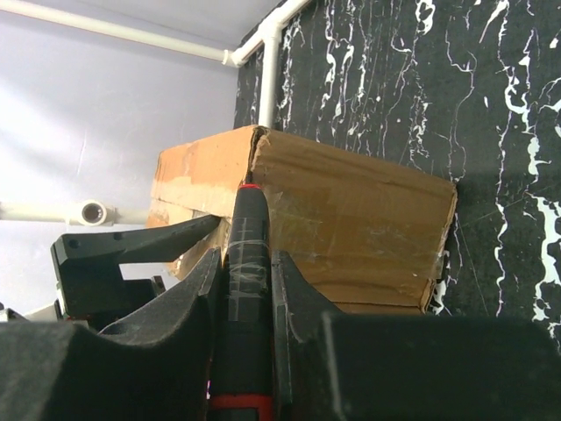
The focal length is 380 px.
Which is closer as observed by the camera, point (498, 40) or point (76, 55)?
point (498, 40)

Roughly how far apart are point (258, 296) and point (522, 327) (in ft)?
0.291

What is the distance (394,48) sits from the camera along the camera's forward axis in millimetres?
436

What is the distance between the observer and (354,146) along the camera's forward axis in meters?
0.487

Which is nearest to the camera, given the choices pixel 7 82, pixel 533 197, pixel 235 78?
pixel 533 197

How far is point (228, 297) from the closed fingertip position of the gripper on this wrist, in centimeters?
3.4

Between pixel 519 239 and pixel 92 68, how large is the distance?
841 mm

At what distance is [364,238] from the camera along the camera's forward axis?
0.299 meters

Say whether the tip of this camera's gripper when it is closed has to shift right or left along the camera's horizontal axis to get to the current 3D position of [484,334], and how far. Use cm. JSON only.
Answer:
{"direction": "right", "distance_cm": 3.1}

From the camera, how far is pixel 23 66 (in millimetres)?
744

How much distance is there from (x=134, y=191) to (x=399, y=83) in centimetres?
63.9

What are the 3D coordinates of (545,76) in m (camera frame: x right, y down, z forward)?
(0.199, -0.100, 0.290)

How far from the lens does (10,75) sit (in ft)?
2.411

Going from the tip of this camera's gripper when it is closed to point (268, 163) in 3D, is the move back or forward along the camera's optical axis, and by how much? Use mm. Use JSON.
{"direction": "forward", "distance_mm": 104}

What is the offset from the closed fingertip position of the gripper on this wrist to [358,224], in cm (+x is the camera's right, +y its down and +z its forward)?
(7.3, -0.8, 14.6)

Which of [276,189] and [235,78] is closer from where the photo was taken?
[276,189]

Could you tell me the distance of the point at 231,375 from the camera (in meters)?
0.093

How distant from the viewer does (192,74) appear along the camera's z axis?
90.0cm

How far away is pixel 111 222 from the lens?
553 mm

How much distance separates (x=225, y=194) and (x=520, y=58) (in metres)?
0.258

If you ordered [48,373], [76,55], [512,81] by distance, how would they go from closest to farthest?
[48,373] → [512,81] → [76,55]

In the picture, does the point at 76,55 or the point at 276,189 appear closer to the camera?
the point at 276,189

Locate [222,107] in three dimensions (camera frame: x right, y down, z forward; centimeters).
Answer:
(-14.5, -25.4, 93.7)

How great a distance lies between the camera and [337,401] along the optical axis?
3.1cm

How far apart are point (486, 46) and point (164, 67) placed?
0.722 meters

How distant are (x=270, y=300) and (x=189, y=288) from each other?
0.090 ft

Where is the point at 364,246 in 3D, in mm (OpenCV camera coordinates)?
(65, 29, 300)
